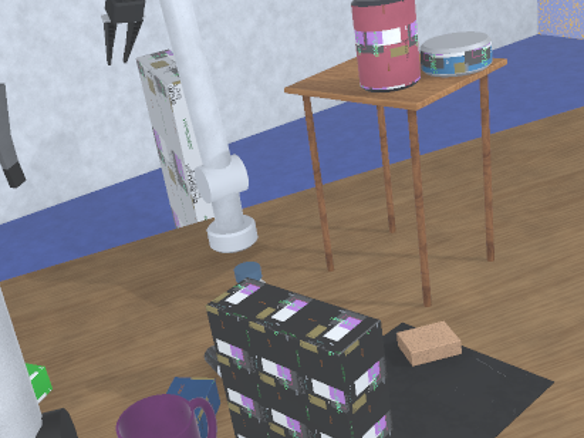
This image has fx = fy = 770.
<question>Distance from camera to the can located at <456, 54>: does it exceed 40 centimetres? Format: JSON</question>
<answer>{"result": true}</answer>
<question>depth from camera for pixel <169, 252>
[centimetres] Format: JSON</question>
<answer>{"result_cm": 129.9}</answer>
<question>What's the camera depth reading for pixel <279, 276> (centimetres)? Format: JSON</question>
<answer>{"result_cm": 117.1}</answer>
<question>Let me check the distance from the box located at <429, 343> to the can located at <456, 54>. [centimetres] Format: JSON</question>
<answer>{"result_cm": 34.7}</answer>
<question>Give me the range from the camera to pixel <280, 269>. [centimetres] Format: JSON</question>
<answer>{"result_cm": 119.0}</answer>
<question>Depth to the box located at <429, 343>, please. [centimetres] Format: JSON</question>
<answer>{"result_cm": 93.2}</answer>
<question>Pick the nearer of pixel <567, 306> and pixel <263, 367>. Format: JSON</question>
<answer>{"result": "pixel <263, 367>"}</answer>
